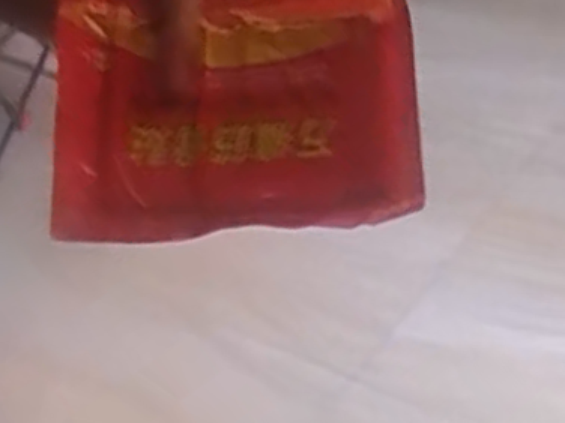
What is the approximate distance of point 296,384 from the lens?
1418mm

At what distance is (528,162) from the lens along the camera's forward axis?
1.88m

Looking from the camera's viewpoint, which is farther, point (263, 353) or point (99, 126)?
point (263, 353)

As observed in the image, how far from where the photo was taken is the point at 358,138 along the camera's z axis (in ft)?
1.07

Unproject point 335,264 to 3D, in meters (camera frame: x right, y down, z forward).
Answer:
(0.098, 0.098, 1.660)

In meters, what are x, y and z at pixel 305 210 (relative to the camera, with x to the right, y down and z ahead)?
(0.008, 0.000, 0.322)

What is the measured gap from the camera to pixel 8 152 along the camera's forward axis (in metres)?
1.93

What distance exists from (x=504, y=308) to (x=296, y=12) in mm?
1294

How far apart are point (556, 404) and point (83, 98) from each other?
3.837 ft

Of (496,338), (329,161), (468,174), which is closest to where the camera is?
(329,161)

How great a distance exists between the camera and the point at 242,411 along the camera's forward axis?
1.38 metres

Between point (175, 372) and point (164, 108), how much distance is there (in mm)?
1137

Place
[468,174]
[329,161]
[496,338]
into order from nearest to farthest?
[329,161], [496,338], [468,174]

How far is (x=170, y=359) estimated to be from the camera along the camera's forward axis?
1.45 m

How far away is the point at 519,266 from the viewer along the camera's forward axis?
1632 millimetres

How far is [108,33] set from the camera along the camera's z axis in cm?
33.9

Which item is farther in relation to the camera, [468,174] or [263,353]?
[468,174]

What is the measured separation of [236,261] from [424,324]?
1.201 ft

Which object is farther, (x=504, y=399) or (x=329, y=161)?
(x=504, y=399)

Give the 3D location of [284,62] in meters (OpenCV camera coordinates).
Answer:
(0.001, -0.056, 0.338)

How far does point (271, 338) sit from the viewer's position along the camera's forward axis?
1.51 m

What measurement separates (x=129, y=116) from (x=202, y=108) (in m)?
0.03

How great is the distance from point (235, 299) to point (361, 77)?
1.27m
